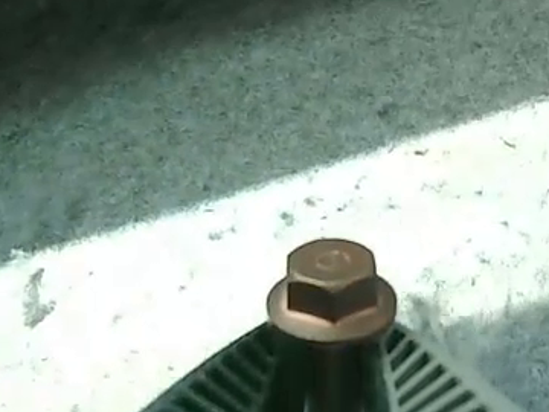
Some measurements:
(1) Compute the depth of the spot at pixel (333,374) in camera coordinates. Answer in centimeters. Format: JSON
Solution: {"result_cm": 11.3}
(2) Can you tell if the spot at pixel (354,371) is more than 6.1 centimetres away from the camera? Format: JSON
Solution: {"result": true}
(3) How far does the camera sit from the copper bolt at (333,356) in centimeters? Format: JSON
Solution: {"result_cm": 11.2}
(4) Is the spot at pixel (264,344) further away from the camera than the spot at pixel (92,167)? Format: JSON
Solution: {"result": false}
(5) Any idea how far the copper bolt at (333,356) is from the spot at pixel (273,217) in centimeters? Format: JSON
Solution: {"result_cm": 21.3}
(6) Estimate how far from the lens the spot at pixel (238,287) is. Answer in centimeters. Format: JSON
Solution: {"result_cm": 30.9}
